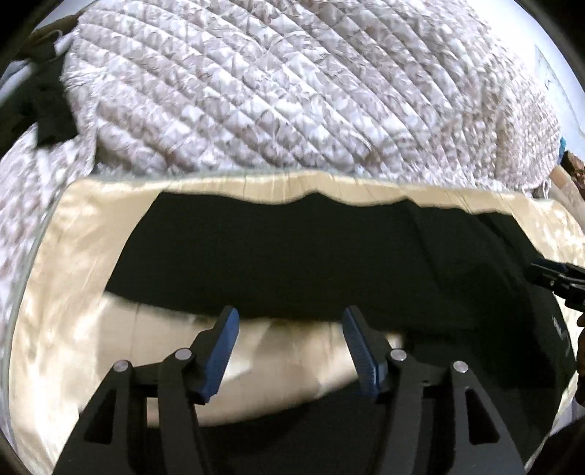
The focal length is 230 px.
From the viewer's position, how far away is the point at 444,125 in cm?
27.8

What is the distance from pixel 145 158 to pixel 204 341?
0.32m

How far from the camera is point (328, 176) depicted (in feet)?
0.97

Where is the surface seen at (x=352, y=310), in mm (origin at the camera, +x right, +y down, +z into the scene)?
(31, 29, 105)

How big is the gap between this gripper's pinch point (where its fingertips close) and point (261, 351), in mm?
52

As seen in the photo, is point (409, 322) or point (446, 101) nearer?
point (409, 322)

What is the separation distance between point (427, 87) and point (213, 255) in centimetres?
39.0

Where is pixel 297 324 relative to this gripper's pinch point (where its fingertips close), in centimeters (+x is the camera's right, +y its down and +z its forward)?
(0.7, 2.2, 3.6)

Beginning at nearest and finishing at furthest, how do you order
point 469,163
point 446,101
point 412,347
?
point 412,347 < point 446,101 < point 469,163

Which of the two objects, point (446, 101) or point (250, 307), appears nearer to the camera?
point (250, 307)

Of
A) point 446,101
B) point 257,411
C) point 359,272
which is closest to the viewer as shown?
point 257,411

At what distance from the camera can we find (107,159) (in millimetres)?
248

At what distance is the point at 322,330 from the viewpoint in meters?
0.16

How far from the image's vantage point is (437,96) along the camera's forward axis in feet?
0.78

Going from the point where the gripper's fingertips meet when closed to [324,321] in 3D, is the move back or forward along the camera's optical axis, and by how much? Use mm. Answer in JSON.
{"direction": "forward", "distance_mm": 36}

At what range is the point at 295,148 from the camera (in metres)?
0.30

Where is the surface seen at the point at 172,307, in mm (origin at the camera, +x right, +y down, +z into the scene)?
(-97, 48, 165)

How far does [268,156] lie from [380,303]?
25.1 centimetres

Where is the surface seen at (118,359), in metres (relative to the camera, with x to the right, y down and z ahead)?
(-0.139, 0.089, 0.127)

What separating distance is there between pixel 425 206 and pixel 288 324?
23.9 centimetres

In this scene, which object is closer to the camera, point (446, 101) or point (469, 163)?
point (446, 101)

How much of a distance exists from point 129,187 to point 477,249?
46.8 cm

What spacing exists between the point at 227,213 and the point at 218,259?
0.06 metres

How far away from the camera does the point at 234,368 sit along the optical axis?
5.79 inches

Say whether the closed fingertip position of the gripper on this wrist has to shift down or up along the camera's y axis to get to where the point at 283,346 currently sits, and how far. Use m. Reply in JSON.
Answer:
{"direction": "down", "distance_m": 0.036}

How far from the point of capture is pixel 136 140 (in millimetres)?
247

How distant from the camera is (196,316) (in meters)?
0.17
